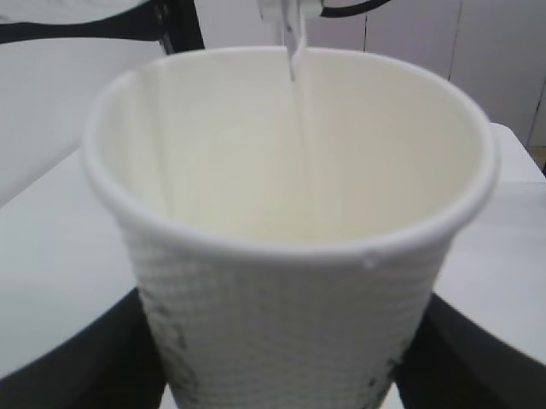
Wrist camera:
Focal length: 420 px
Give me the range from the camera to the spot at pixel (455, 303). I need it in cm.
Around 33.0 cm.
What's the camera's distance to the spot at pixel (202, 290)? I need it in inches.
Around 2.5 in.
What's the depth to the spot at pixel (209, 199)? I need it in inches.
Around 4.7 in.
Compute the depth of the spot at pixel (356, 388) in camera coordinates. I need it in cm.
Around 8.0 cm.
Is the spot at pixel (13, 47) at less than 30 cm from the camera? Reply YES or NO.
NO.
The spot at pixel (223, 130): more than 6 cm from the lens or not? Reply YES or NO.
YES.
